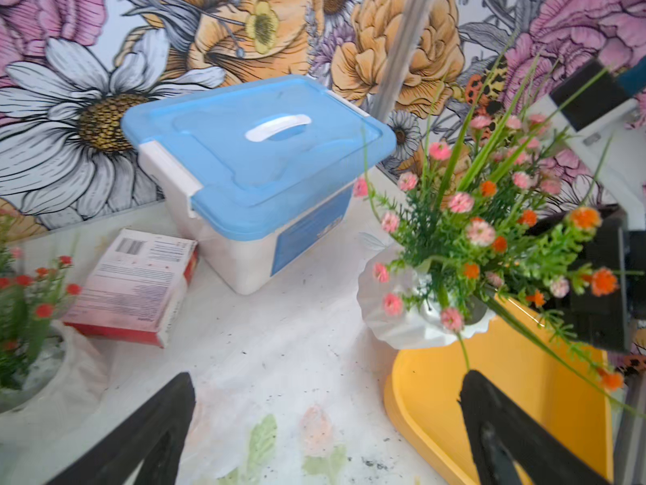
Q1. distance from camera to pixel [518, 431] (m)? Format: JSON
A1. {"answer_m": 0.073}

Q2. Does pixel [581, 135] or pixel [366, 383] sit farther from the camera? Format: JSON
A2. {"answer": "pixel [366, 383]"}

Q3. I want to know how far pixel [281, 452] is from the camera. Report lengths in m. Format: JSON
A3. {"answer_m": 0.312}

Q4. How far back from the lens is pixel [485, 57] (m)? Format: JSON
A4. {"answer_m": 0.505}

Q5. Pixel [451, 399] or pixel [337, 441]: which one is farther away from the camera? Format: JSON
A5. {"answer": "pixel [451, 399]"}

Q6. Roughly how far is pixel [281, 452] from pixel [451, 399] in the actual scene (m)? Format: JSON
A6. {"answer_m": 0.240}

